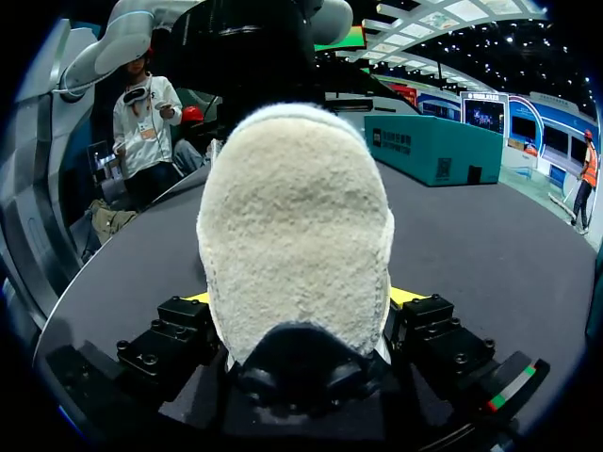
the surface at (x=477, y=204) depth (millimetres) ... 256
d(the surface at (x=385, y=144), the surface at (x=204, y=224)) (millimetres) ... 542
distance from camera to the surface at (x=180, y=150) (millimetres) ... 1449
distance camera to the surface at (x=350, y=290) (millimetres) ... 58
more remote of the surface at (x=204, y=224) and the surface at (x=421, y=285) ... surface at (x=421, y=285)
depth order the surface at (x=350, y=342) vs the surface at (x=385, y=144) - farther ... surface at (x=385, y=144)
